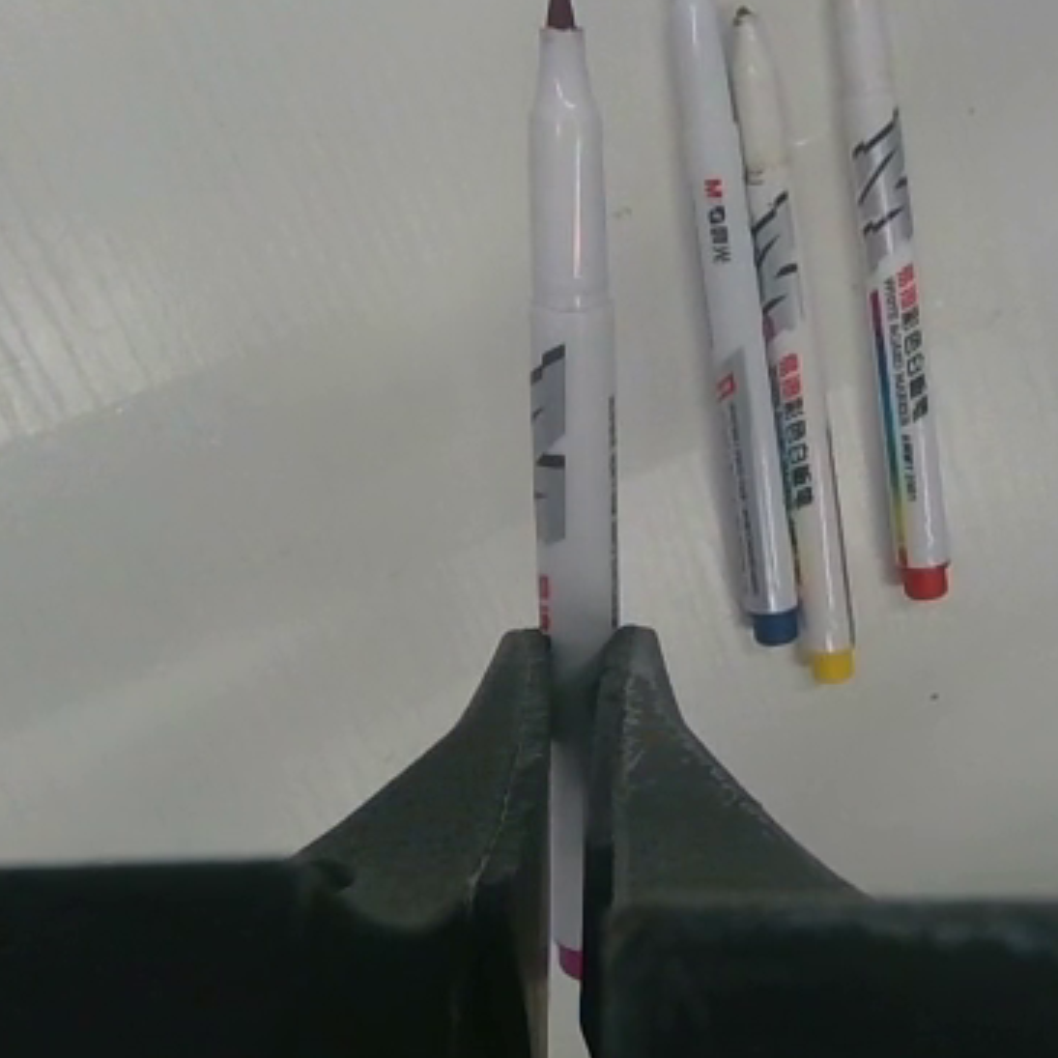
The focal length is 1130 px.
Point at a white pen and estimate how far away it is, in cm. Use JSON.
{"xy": [792, 343], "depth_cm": 21.3}
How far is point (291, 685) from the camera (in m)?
0.208
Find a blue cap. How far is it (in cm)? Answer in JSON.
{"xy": [772, 627], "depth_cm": 22.3}
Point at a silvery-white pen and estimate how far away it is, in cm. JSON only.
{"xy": [572, 320], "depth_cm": 12.7}
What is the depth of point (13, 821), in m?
0.201
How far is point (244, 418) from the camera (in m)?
0.197
